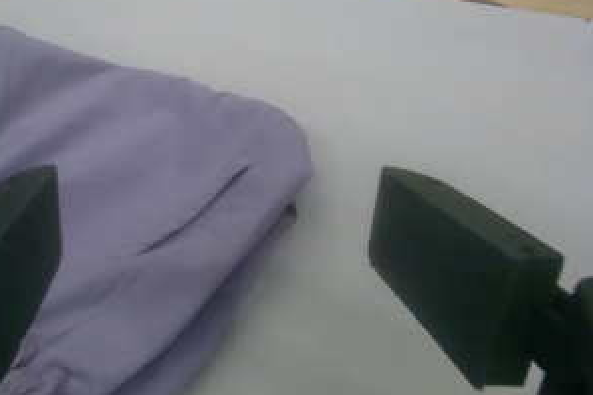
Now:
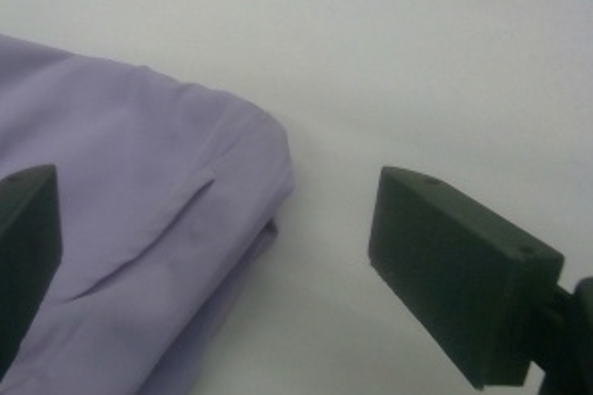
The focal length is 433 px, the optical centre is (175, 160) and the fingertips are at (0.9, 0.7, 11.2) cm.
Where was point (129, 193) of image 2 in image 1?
[173, 179]
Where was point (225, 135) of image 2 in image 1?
[257, 133]
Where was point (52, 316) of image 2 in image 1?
[114, 268]
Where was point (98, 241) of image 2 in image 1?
[148, 214]
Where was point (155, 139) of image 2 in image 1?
[195, 136]
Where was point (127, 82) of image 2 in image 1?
[171, 90]
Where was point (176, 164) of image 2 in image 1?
[215, 154]
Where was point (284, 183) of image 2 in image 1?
[306, 169]
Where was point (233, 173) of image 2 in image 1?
[264, 161]
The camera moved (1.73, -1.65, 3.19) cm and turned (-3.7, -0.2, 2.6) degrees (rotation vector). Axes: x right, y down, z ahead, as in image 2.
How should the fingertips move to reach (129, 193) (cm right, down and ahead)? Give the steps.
Same point in image 1: (173, 179)
Lens distortion: small
Corrected for the turn = (173, 179) rotated by (3.7, 0.2, -2.6) degrees = (175, 151)
Shift in x = 175 - 129 = 46 px
Pixels from centre = 175 - 175 = 0 px
Depth = (focal length × move right - pixels from centre × move ahead) / shift = (433 × 1.73 - 0 × 3.19) / 46 = (749.09 - 0) / 46 = 749.09 / 46 = 16.3 cm
Right of the camera = (x - centre x) × depth / focal length = (129 - 175) × 16.3 / 433 = -1.7 cm
Down from the camera = (y - centre y) × depth / focal length = (193 - 160) × 16.3 / 433 = 1.2 cm
Offset = (right, down, depth) - fingertips = (-1.7, 1.2, 16.3) - (0.9, 0.7, 11.2) = (-2.6, 0.5, 5.1) cm
Would closing now pinch that exact spot? no
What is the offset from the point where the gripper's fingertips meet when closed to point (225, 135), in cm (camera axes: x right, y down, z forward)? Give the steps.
Same point in image 1: (257, 133)
Lens distortion: small
Corrected for the turn = (257, 133) rotated by (3.7, 0.2, -2.6) degrees = (257, 101)
Shift in y = 101 - 135 = -34 px
Pixels from centre = 101 - 160 = -59 px
Depth = (focal length × move down - pixels from centre × move ahead) / shift = (433 × (-1.65) - (-59) × 3.19) / (-34) = (-714.45 - (-188.21)) / (-34) = -526.24 / (-34) = 15.5 cm
Right of the camera = (x - centre x) × depth / focal length = (225 - 175) × 15.5 / 433 = 1.8 cm
Down from the camera = (y - centre y) × depth / focal length = (135 - 160) × 15.5 / 433 = -0.9 cm
Offset = (right, down, depth) - fingertips = (1.8, -0.9, 15.5) - (0.9, 0.7, 11.2) = (0.9, -1.6, 4.3) cm
Would closing now pinch that exact spot? no
